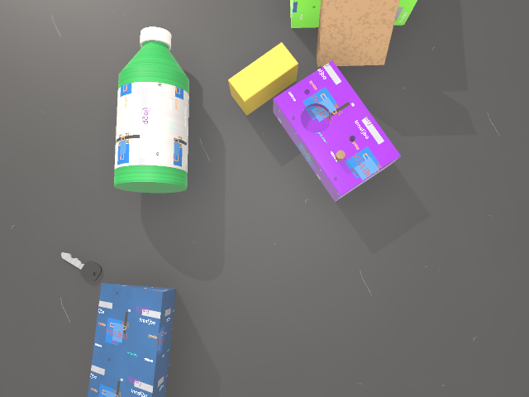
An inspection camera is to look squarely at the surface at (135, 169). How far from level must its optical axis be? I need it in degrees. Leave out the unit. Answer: 80
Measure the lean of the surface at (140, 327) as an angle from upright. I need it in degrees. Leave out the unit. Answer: 51
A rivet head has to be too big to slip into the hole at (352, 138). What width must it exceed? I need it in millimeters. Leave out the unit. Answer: 6
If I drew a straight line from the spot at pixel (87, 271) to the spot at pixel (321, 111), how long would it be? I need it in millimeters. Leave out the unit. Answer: 278
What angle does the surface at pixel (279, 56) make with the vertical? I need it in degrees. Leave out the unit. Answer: 90
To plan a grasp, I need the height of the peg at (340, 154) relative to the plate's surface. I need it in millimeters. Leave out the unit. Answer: 10
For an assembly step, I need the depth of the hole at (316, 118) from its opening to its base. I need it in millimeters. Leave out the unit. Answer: 7
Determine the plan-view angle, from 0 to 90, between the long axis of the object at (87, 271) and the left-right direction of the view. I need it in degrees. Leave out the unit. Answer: 30
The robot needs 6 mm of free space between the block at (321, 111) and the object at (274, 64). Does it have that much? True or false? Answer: true
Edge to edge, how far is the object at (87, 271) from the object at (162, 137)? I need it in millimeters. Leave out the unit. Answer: 78
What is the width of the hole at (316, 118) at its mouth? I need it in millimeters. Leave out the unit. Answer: 29
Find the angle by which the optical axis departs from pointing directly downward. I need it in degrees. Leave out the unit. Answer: 8
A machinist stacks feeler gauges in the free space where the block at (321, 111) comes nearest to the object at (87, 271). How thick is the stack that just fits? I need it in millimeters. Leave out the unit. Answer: 231
